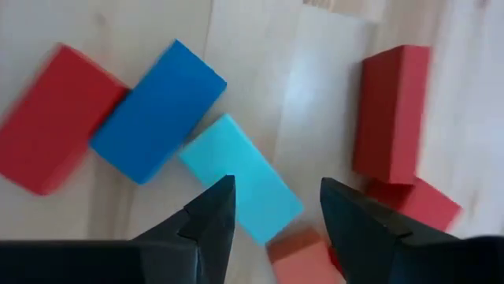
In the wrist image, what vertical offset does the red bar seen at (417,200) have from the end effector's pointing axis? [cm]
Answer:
down: 1.1 centimeters
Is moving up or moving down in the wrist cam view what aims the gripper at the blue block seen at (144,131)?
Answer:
up
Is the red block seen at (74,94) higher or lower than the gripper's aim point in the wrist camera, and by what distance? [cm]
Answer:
up: 3.8 centimeters
